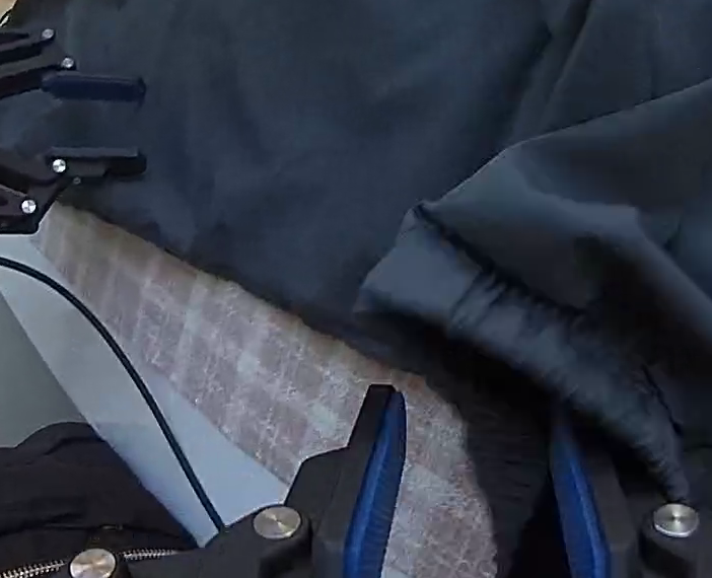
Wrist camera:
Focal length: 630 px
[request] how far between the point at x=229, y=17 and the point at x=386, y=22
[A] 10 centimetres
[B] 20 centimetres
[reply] A
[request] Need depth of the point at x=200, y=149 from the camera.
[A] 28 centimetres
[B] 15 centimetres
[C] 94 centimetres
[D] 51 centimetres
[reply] A
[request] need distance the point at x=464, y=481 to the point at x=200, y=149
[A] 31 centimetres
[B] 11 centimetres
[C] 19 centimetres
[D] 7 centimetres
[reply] C
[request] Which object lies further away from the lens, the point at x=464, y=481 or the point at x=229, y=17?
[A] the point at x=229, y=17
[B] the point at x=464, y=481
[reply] A
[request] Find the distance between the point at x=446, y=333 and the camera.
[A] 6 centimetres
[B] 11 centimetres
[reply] B
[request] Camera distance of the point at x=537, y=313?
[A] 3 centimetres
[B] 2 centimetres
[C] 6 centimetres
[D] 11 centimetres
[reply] D
